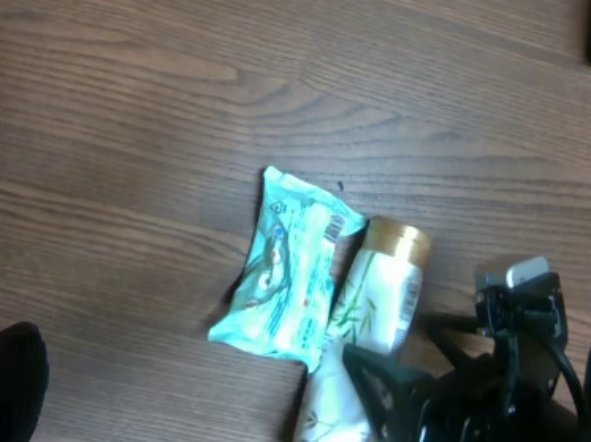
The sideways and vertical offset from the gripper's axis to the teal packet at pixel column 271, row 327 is 0.03 metres left and 0.18 metres down.
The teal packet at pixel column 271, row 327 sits 0.26 metres from the gripper's fingertips.
